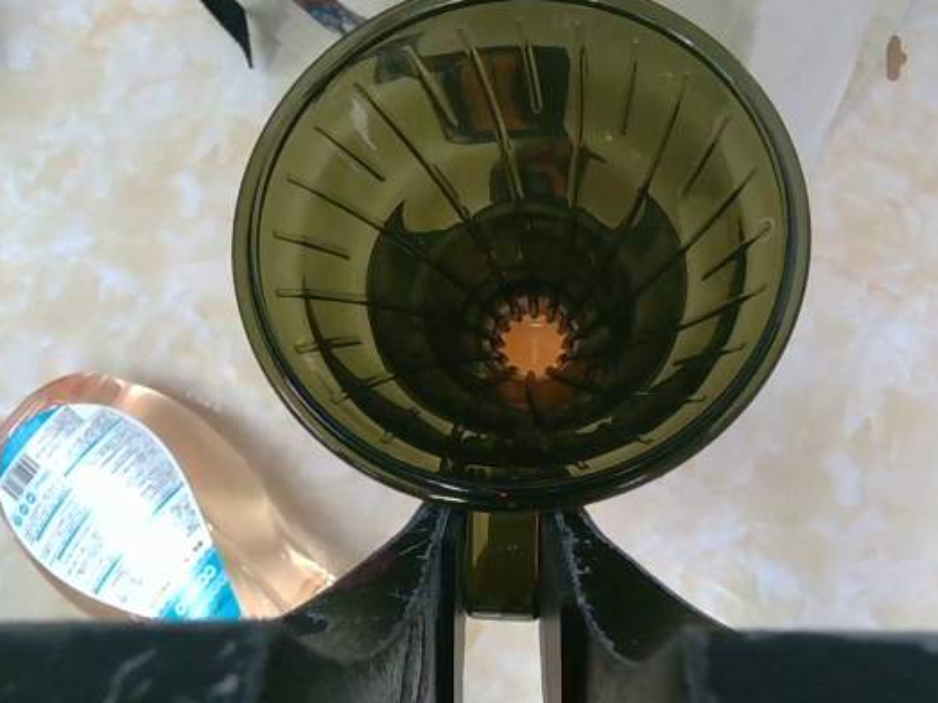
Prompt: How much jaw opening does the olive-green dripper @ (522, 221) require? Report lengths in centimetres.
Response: 9.7cm, roughly.

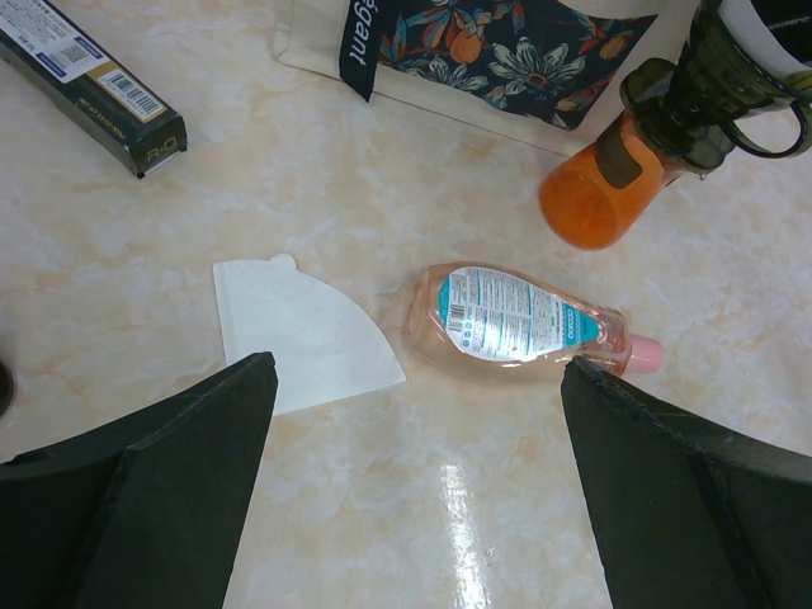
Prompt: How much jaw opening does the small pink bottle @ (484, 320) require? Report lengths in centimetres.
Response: 7.3cm, roughly.

